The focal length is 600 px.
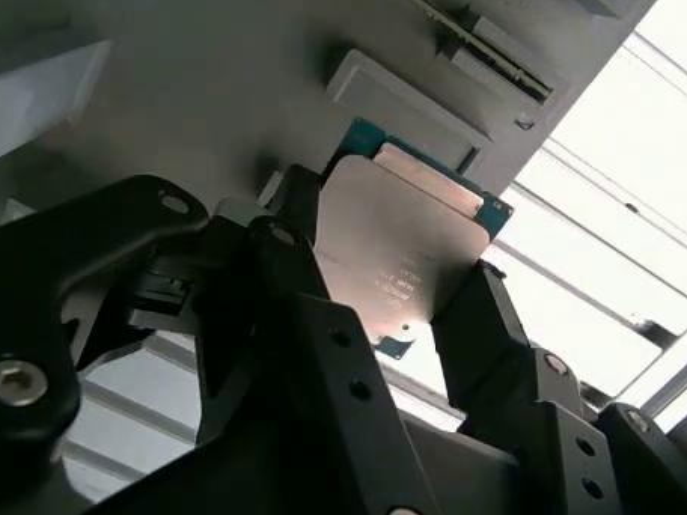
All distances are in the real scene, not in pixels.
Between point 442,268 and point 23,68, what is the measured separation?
0.381 feet

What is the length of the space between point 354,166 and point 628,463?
80mm

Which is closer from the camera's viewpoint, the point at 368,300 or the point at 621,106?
the point at 368,300

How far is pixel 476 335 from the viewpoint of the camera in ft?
0.443

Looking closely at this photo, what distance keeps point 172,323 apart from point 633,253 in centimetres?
19.7

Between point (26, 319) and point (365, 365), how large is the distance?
0.043m

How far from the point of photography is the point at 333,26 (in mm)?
193

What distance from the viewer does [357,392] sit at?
0.079 m

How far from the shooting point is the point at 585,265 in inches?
9.38

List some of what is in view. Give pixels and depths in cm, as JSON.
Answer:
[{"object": "cpu", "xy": [415, 222], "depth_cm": 14.0}]

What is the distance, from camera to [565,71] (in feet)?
0.648

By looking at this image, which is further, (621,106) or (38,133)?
(621,106)

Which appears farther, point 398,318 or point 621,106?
point 621,106

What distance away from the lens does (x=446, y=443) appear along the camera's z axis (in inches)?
3.37

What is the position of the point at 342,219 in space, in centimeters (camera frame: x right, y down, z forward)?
(0.0, -0.9, 14.0)

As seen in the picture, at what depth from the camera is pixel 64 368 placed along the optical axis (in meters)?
0.066

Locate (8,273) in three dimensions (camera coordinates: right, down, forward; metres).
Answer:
(-0.042, 0.002, 0.075)

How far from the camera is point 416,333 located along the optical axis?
0.154m
